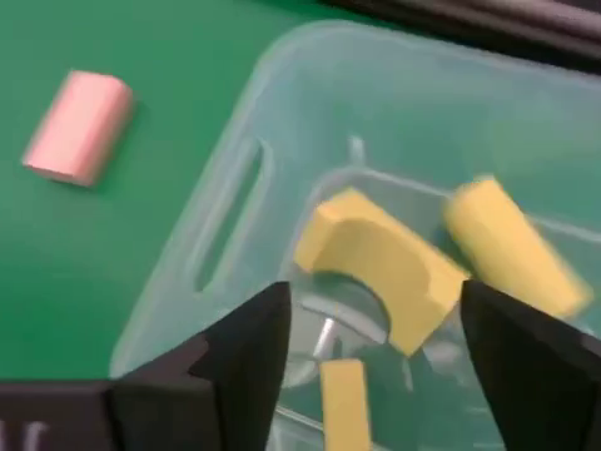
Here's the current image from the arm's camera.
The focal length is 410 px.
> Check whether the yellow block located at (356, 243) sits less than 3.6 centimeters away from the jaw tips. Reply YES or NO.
NO
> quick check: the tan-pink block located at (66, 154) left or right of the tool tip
That's left.
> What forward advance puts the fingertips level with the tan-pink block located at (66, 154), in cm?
10.9 centimeters more.
